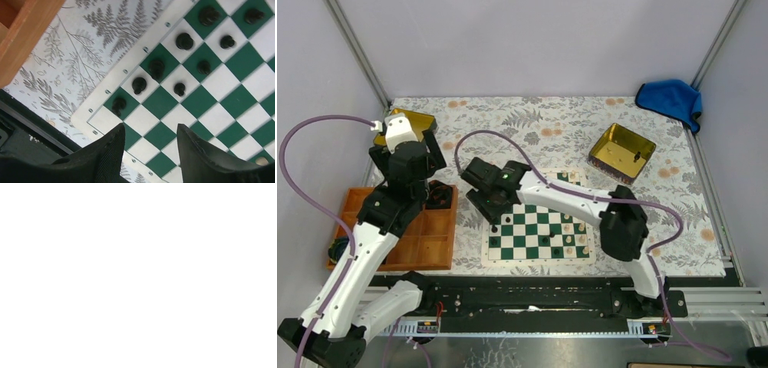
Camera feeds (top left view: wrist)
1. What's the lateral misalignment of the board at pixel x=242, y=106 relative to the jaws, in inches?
Right by 4.9 inches.
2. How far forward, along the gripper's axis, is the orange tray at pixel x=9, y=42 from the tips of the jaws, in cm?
7.3 centimeters.
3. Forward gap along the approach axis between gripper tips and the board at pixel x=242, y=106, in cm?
7.5 centimeters.
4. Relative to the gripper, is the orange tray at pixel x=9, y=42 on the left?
Yes.
